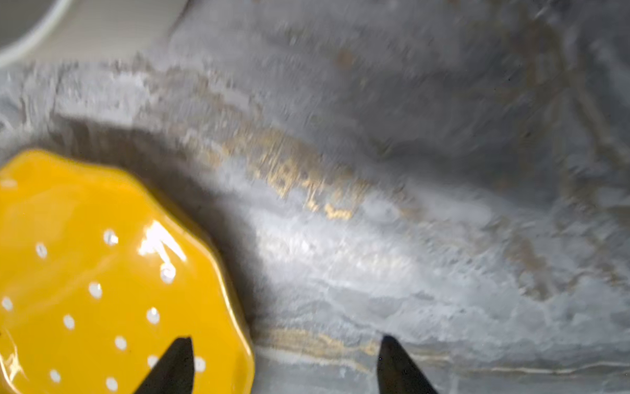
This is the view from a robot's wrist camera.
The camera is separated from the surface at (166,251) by 18 centimetres.
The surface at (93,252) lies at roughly 18 centimetres from the camera.
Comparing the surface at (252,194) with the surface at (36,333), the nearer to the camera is the surface at (252,194).
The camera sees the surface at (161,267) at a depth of 18 centimetres.
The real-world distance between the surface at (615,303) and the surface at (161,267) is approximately 21 centimetres.
